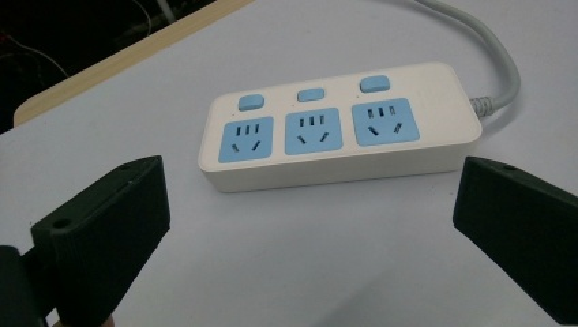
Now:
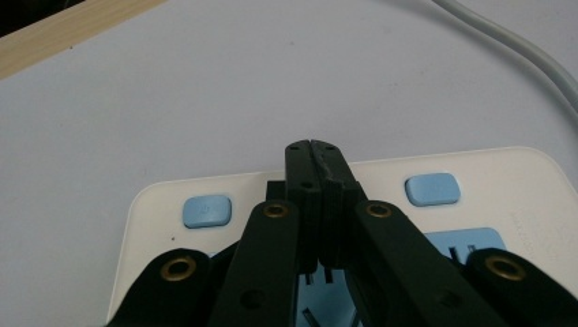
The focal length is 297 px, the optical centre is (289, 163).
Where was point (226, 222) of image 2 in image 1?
[261, 106]
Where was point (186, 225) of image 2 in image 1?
[240, 109]
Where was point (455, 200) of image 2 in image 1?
[387, 88]
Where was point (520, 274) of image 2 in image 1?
on the gripper
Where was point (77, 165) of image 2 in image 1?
[176, 105]
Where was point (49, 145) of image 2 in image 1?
[160, 96]
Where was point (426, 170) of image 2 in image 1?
[373, 77]
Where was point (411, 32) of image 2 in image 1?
[390, 17]
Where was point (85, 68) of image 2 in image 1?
[178, 56]
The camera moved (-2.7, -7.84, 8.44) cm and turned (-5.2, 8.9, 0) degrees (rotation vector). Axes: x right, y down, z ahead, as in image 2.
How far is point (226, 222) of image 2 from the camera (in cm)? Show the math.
Same point in image 1: (261, 106)
Lens distortion: small
Corrected for the turn = (261, 106) rotated by (5.2, -8.9, 0) degrees = (212, 75)
Shift in y = 75 - 222 = -147 px
Pixels from centre = 75 - 163 = -88 px
Depth = (focal length · move down - pixels from centre · move ahead) / shift = (297 · (-7.84) - (-88) · 8.44) / (-147) = (-2328.48 - (-742.72)) / (-147) = -1585.76 / (-147) = 10.8 cm
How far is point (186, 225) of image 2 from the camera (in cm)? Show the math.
Same point in image 1: (240, 109)
Lens distortion: small
Corrected for the turn = (240, 109) rotated by (5.2, -8.9, 0) degrees = (189, 78)
Shift in y = 78 - 225 = -147 px
Pixels from centre = 78 - 163 = -85 px
Depth = (focal length · move down - pixels from centre · move ahead) / shift = (297 · (-7.84) - (-85) · 8.44) / (-147) = (-2328.48 - (-717.4)) / (-147) = -1611.08 / (-147) = 11.0 cm
